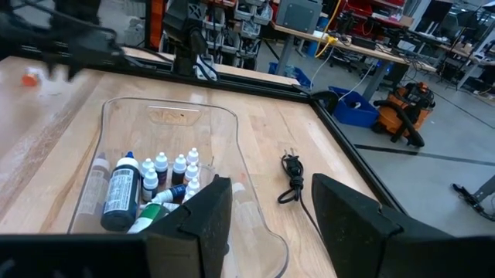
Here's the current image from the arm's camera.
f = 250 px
In gripper-forward terms, how far away is the dark food coloring bottle at (x=122, y=194) from the tips? Answer in cm. Round it.
15 cm

if the hand moves 10 cm straight ahead, does it still fall short of the white cap at (x=160, y=161)
Reply YES or NO.
YES

The dark food coloring bottle at (x=122, y=194): lateral and vertical shift needed to align the TCP? Answer in cm. Round it.
15 cm left / 10 cm down

For alignment with the white cap at (x=160, y=161), would you move the gripper left or right?
Left

